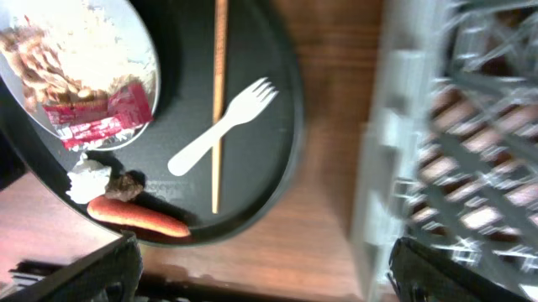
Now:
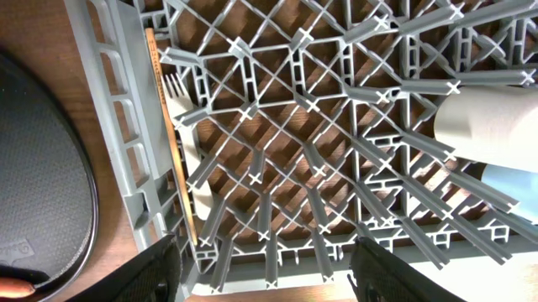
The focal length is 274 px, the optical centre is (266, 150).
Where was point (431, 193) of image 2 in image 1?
out of view
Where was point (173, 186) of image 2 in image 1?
hidden
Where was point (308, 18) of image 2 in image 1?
out of view
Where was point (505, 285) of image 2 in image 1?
out of view
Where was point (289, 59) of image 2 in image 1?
out of view
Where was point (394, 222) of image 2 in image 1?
out of view
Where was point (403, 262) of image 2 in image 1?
on the gripper
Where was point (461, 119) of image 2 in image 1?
out of view
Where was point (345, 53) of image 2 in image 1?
out of view
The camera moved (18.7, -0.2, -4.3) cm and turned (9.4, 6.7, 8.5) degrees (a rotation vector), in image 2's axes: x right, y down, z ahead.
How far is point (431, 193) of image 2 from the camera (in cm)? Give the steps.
In image 1: out of view, so can't triangulate
Estimated depth ≈ 25.9 cm
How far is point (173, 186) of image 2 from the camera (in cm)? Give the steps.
In image 1: hidden, so can't triangulate
Estimated depth ≈ 31.2 cm
